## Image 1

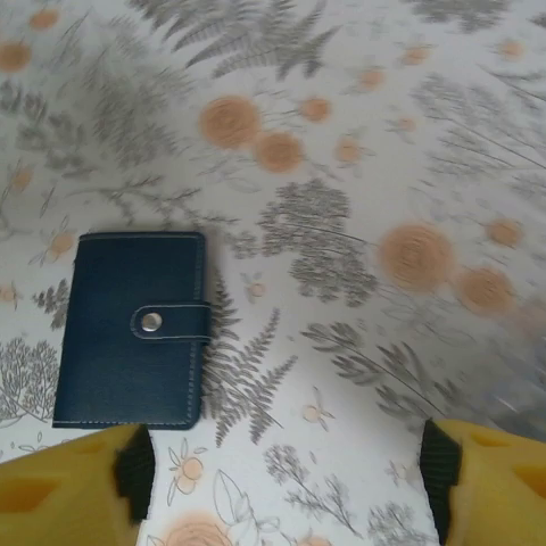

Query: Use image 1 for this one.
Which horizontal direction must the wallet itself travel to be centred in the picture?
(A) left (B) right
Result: (B) right
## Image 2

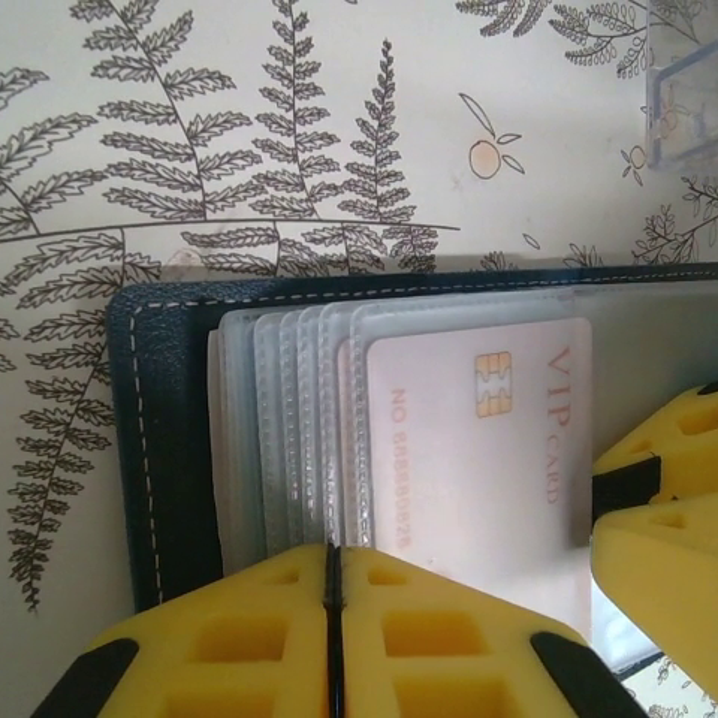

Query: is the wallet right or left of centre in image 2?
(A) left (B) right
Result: (B) right
